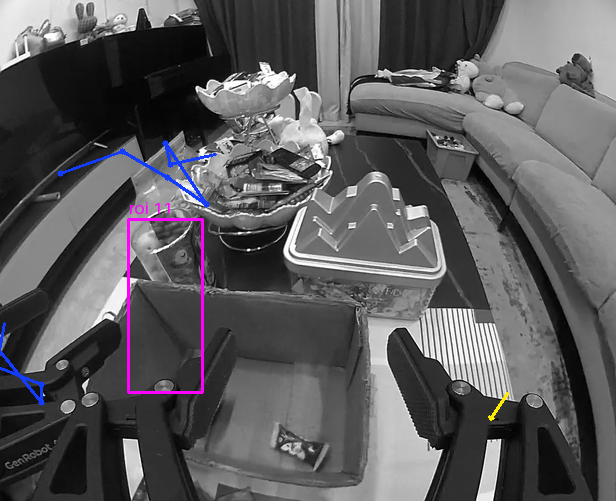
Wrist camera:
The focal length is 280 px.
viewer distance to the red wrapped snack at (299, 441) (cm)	24.4
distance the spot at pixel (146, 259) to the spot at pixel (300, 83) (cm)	231.6
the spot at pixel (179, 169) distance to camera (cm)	52.5
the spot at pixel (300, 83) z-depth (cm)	210.5
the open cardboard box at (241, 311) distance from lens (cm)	25.2
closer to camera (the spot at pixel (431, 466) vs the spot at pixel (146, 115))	spot at pixel (431, 466)
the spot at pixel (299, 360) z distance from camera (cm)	31.5
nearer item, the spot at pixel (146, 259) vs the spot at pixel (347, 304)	spot at pixel (347, 304)
